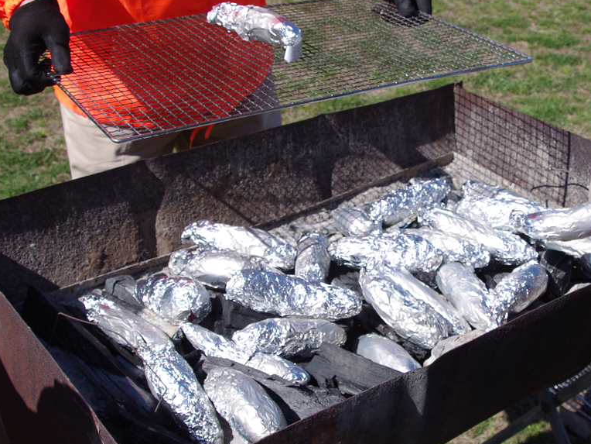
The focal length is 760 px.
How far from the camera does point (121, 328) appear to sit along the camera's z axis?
204 centimetres

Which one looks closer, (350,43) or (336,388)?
(336,388)

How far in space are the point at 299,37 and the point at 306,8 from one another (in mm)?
849

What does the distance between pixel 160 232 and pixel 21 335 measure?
0.93m

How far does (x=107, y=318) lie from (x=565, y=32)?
541cm

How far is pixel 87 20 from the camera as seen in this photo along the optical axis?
228 cm

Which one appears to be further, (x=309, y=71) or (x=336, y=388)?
(x=309, y=71)

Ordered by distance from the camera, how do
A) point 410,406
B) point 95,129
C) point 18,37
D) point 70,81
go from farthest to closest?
point 95,129 > point 70,81 > point 18,37 > point 410,406

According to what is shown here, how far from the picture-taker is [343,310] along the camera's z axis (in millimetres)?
2078

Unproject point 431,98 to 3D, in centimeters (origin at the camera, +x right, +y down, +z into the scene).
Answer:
(51, -47, 282)

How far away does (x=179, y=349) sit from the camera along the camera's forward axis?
2056 mm

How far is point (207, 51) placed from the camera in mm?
2303

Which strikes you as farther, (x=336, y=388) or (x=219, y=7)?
(x=219, y=7)

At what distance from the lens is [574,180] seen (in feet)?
8.27

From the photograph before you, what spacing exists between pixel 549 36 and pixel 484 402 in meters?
5.18

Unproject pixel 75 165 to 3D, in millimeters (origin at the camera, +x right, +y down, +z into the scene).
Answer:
(-748, -196, 2709)

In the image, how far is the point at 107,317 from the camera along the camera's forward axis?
207 centimetres

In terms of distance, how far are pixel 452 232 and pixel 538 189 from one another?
1.51 ft

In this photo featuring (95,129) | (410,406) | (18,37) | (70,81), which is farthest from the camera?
(95,129)

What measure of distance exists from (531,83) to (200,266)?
3876 millimetres

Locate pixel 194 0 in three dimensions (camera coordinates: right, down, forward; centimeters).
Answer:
(-30, -67, 232)

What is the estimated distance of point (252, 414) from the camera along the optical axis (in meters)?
1.70

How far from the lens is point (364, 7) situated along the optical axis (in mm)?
2890
